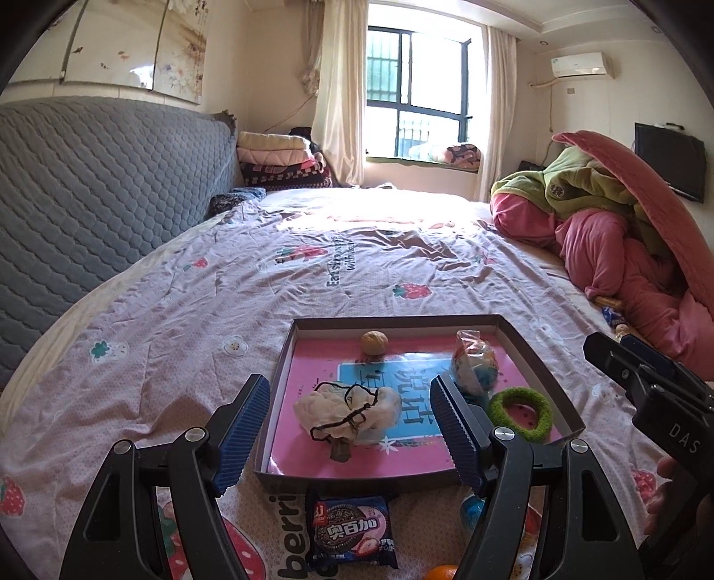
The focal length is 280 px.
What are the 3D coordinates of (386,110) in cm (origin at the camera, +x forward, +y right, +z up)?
(280.8, 41.7, 244.7)

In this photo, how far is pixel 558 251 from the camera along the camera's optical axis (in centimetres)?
73.3

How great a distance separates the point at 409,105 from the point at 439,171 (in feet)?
3.723

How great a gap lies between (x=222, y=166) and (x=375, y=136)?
238.5cm

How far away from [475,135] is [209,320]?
3511 mm

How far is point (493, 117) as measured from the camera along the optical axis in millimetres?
2160

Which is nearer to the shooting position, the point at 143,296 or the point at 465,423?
the point at 465,423

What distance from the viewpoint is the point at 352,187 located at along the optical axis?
2.411 metres

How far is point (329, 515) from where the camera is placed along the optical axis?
0.495ft

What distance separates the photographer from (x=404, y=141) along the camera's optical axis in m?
3.045

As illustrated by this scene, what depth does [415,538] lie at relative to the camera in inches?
5.85

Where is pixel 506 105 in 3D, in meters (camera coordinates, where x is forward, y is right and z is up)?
(2.077, 1.693, 2.205)

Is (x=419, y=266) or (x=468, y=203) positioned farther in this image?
(x=468, y=203)

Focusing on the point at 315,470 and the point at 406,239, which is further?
the point at 406,239

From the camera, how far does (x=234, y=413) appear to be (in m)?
0.083

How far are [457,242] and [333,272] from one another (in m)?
0.403

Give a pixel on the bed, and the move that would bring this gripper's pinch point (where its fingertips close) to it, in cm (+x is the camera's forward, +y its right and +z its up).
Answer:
(179, 321), offset (24.5, -27.6, 1.1)

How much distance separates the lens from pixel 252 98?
201.9cm
